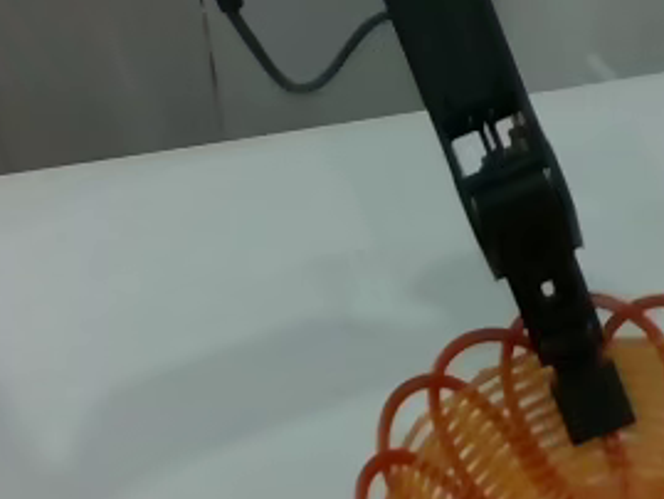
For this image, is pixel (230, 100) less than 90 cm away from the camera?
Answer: no
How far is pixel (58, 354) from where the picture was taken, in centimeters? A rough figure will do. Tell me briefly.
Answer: I'd say 52 cm.
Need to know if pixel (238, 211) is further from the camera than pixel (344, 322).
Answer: yes
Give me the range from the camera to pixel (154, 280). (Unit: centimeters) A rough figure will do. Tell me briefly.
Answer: Roughly 56 cm.
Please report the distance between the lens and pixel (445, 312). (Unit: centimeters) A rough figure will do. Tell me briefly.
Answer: It's 53 cm away.
